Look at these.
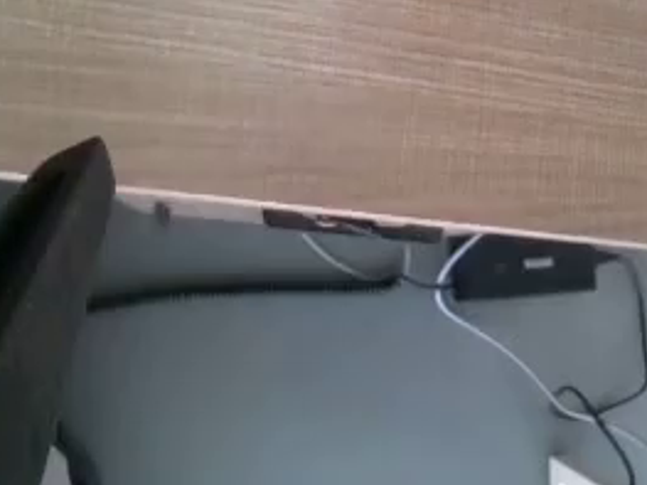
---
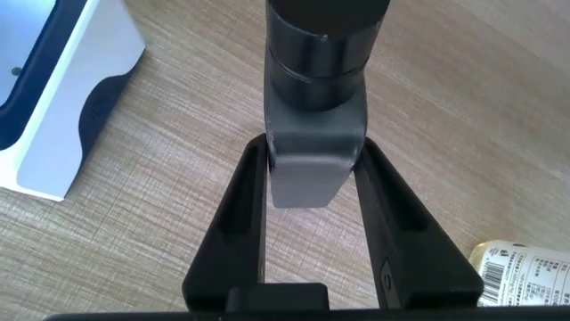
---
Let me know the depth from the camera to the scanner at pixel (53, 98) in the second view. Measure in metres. Roughly 0.121m from the viewpoint.
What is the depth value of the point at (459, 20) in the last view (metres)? I'd estimate 0.249m.
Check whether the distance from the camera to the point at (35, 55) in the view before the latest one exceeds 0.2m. Yes.
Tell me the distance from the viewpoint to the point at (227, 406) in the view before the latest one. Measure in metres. The point at (227, 406) in the view before the latest one sits about 1.035m away.
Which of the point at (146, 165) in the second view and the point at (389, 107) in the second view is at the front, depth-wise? The point at (146, 165) in the second view is nearer the lens.
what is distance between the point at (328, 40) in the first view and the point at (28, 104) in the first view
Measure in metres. 0.136m or so.
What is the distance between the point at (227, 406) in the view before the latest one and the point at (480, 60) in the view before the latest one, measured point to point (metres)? My estimate is 0.739m.
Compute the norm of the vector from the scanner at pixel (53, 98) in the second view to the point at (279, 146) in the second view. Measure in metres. Roughly 0.102m.
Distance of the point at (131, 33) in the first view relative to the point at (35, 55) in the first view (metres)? Estimated: 0.042m.
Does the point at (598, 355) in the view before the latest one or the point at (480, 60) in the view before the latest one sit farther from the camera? That's the point at (598, 355) in the view before the latest one.
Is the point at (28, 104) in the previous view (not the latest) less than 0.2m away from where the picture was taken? No.
